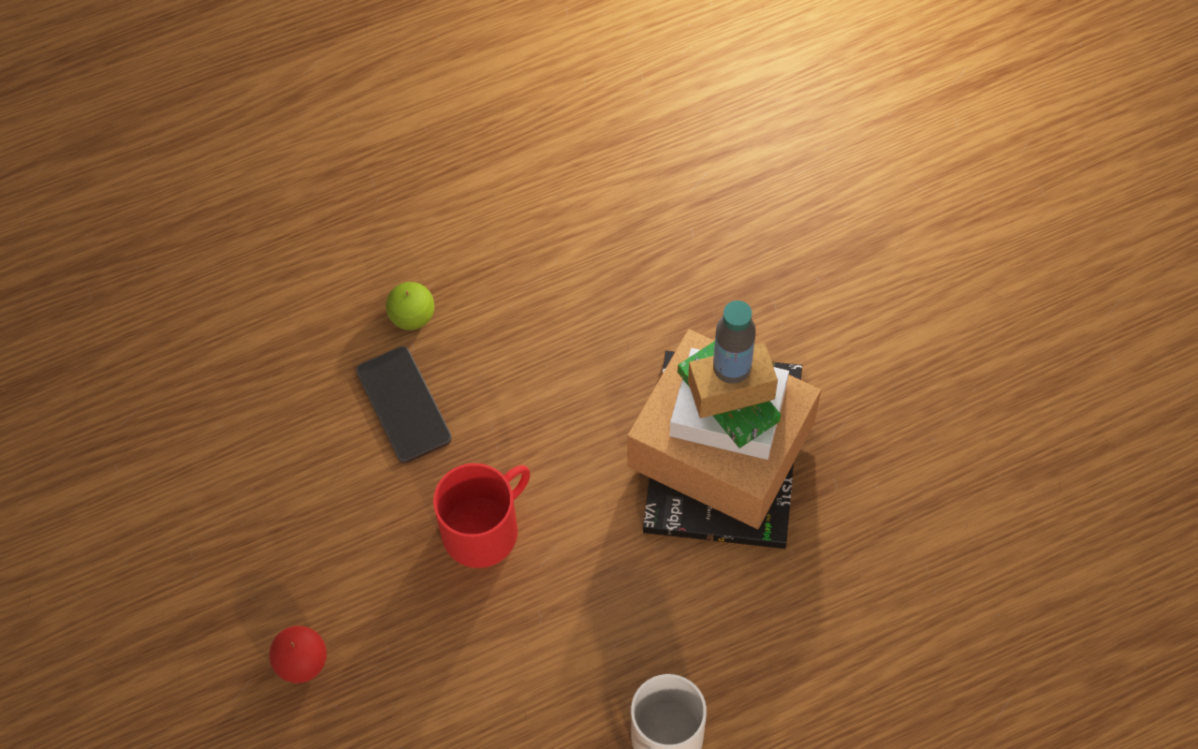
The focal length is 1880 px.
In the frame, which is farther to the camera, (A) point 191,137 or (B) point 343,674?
(A) point 191,137

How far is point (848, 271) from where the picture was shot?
238.8 cm

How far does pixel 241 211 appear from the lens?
8.014 feet

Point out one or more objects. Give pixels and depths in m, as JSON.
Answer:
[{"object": "box", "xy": [728, 394], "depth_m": 2.072}, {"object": "bottle", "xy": [734, 343], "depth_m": 1.989}]

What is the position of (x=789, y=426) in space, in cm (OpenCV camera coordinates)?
(22.0, 6.0, 217.1)

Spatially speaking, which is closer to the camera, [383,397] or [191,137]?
[383,397]

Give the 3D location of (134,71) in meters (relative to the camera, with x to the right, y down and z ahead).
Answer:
(-0.629, -0.410, 2.544)

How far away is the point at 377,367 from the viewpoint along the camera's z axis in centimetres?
232.9

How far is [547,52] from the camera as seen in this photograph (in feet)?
8.353

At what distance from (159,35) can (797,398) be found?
103.9cm

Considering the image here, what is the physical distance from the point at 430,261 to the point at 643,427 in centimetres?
40.8

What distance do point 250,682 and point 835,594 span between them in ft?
2.245

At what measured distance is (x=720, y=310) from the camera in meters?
2.366

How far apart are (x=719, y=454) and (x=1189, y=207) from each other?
0.742 metres

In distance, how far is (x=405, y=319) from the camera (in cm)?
232.1

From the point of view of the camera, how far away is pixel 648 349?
2343 millimetres

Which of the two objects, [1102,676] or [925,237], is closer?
[1102,676]

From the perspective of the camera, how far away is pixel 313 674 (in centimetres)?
212.8
